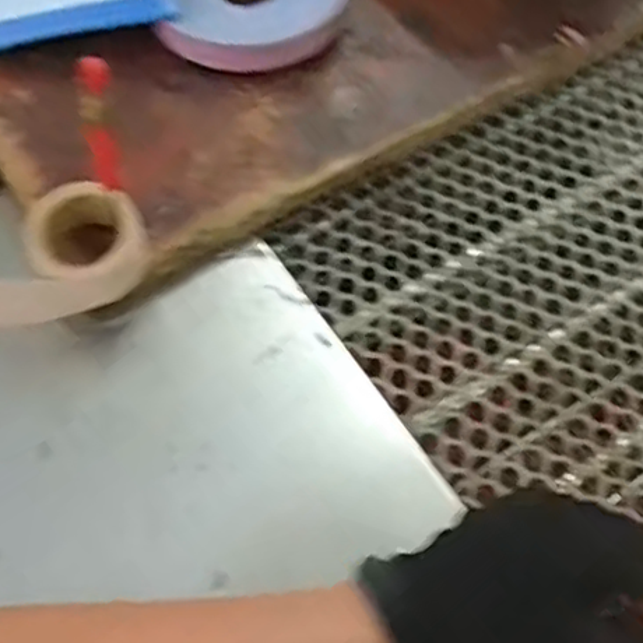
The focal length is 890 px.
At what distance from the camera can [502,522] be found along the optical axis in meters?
0.349

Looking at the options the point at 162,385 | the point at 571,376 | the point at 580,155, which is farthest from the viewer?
the point at 580,155

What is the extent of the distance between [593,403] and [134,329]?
0.768 ft

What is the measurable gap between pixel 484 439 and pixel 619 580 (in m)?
0.115

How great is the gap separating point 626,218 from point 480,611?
0.902 feet

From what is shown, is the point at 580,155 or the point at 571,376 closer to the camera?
the point at 571,376

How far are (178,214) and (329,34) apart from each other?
0.475 feet

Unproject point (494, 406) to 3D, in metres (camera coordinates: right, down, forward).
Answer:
(0.085, 0.042, 0.445)

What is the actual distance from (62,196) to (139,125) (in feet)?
0.228

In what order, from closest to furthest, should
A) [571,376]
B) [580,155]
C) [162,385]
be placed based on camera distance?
[162,385] → [571,376] → [580,155]

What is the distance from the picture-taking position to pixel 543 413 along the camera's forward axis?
1.470 feet

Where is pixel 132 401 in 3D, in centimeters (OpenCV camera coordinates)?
(-9.0, 3.8, 41.5)

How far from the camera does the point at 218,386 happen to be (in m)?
0.419

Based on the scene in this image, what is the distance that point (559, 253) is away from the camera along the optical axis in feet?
1.660

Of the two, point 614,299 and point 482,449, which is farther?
point 614,299

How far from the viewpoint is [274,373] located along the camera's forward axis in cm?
42.2

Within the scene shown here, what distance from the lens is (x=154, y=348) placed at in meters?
0.430

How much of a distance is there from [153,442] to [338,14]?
26.6 cm

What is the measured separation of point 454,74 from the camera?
508 mm

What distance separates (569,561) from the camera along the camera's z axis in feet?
1.111

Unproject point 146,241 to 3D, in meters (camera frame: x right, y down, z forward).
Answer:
(-0.087, -0.040, 0.435)

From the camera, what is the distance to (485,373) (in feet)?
1.493

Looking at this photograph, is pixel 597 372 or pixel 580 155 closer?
pixel 597 372
